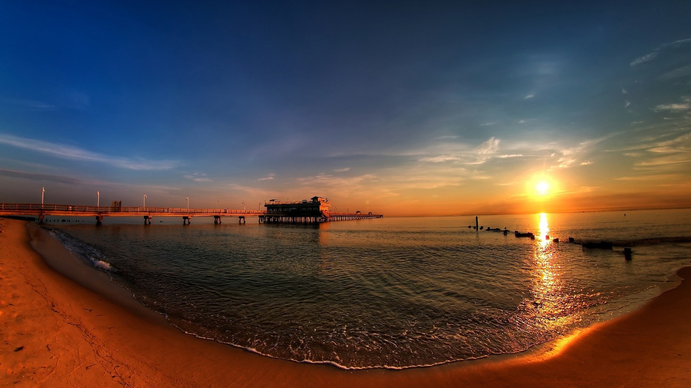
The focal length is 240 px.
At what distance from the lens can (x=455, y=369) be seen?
18.3 feet

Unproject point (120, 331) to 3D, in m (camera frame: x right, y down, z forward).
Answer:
(-6.40, 3.92, 6.84)

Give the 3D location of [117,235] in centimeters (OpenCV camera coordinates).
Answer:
(-3335, 609, 3506)

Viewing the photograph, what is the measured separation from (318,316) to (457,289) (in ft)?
24.2

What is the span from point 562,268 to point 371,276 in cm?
1401

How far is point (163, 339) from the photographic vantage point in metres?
6.70

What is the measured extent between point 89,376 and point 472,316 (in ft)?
34.1

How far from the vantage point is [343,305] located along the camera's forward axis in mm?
9781

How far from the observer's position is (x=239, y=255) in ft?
71.9

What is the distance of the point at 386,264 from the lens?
18469 millimetres

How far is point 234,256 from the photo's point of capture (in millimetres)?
20828

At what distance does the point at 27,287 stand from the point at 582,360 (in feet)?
55.7

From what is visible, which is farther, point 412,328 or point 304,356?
point 412,328

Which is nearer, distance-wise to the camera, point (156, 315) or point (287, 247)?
point (156, 315)

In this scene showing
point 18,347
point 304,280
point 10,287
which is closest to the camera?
point 18,347

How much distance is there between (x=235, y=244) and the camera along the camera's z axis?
2972cm

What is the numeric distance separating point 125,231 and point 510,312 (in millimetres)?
54739

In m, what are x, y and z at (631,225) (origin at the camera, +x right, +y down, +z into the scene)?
(66.90, 7.49, 56.25)

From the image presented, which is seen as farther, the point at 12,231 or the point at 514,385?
the point at 12,231

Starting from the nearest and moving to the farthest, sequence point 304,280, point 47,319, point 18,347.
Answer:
point 18,347 → point 47,319 → point 304,280

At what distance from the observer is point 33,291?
317 inches

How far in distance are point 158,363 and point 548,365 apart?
29.7 feet

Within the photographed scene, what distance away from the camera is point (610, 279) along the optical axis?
1380 cm
